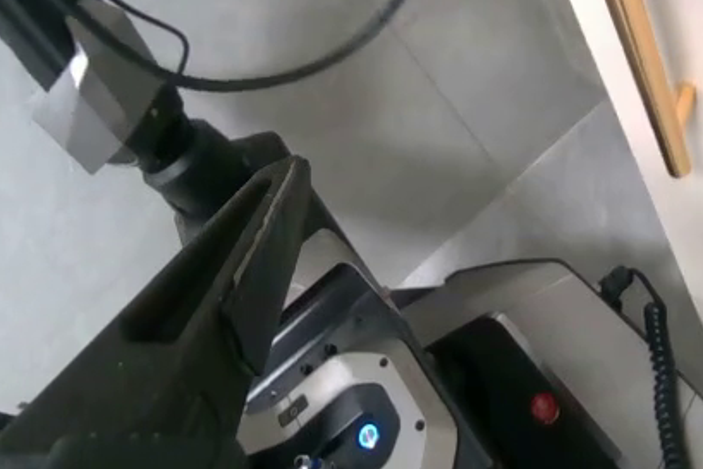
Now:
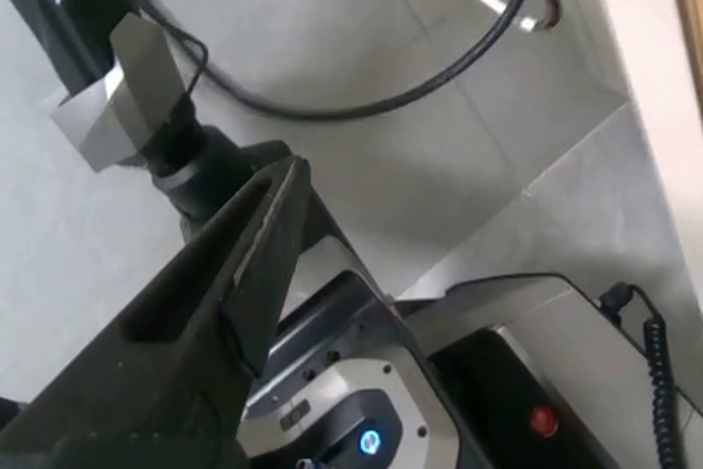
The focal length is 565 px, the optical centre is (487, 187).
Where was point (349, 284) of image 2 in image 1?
[345, 276]
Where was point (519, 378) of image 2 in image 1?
[519, 366]
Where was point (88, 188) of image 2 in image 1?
[76, 188]
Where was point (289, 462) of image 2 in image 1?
[287, 459]
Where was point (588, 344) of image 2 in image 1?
[587, 330]
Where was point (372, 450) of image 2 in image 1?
[370, 445]
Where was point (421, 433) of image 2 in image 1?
[419, 427]
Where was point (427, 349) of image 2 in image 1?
[424, 340]
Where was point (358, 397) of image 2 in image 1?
[355, 392]
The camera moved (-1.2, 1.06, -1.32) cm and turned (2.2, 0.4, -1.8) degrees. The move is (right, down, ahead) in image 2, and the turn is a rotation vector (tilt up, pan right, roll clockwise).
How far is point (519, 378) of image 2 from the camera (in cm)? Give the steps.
Same point in image 1: (519, 366)
Lens distortion: small
Without the rotation = (519, 366) rotated by (-2.2, -0.4, 1.8) degrees = (509, 391)
Disparity in y = 391 - 378 = 13 px
Pixels from centre = 391 - 187 = 204 px
Depth = (focal length * move down - pixels from centre * move ahead) / disparity = (565 * 1.06 - 204 * (-1.32)) / 13 = (598.9 - (-269.28)) / 13 = 868.18 / 13 = 66.8 cm
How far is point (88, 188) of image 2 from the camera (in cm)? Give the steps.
Same point in image 1: (76, 188)
Lens distortion: small
Without the rotation = (76, 188) rotated by (-2.2, -0.4, 1.8) degrees = (70, 197)
Disparity in x = 70 - 88 = -18 px
Pixels from centre = 70 - 487 = -417 px
Depth = (focal length * move right - pixels from centre * move ahead) / disparity = (565 * (-1.2) - (-417) * (-1.32)) / (-18) = (-678 - 550.44) / (-18) = -1228.44 / (-18) = 68.2 cm
